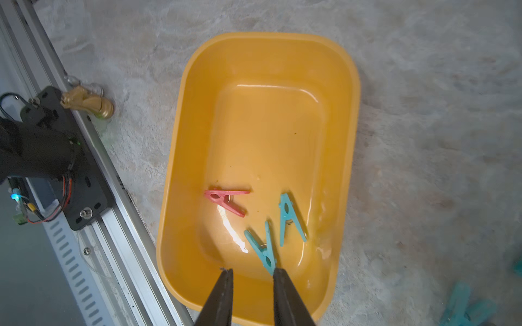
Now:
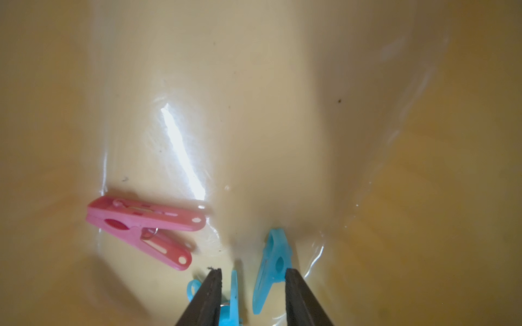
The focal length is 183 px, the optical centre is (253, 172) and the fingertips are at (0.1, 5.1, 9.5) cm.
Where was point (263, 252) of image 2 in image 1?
[279, 206]
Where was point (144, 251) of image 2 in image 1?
[225, 209]
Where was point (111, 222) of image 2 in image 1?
[212, 195]
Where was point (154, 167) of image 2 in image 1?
[227, 174]
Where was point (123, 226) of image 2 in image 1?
[217, 196]
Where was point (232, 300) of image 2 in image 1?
[267, 240]
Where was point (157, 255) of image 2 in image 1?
[231, 210]
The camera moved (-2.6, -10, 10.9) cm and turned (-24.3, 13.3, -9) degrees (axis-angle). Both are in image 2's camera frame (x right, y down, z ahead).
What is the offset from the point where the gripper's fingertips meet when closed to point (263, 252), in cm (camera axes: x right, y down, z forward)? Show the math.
In image 1: (279, 206)
Lens distortion: small
Corrected for the turn = (279, 206) rotated by (24.3, -13.3, 9) degrees = (236, 127)
Shift in y = 127 - 252 = -125 px
Pixels from centre = 127 - 172 = -45 px
Depth = (focal length * move down - pixels from centre * move ahead) / shift = (183 * (-10) - (-45) * 10.9) / (-125) = (-1830 - (-490.5)) / (-125) = -1339.5 / (-125) = 10.7 cm
Right of the camera ≈ 0.6 cm
Down from the camera ≈ 4.4 cm
Offset = (right, down, depth) - fingertips = (0.6, 4.4, 10.7) - (0.1, 5.1, 9.5) = (0.5, -0.7, 1.2) cm
Is that point where the fingertips would close? maybe
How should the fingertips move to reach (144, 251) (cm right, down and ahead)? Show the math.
In image 1: (225, 209)
Lens distortion: small
Corrected for the turn = (225, 209) rotated by (24.3, -13.3, 9) degrees = (178, 121)
Shift in y = 121 - 251 = -130 px
Pixels from centre = 121 - 172 = -51 px
Depth = (focal length * move down - pixels from centre * move ahead) / shift = (183 * (-10) - (-51) * 10.9) / (-130) = (-1830 - (-555.9)) / (-130) = -1274.1 / (-130) = 9.8 cm
Right of the camera ≈ -5.8 cm
Down from the camera ≈ 3.9 cm
Offset = (right, down, depth) - fingertips = (-5.8, 3.9, 9.8) - (0.1, 5.1, 9.5) = (-5.9, -1.2, 0.3) cm
Is that point where the fingertips would close? no
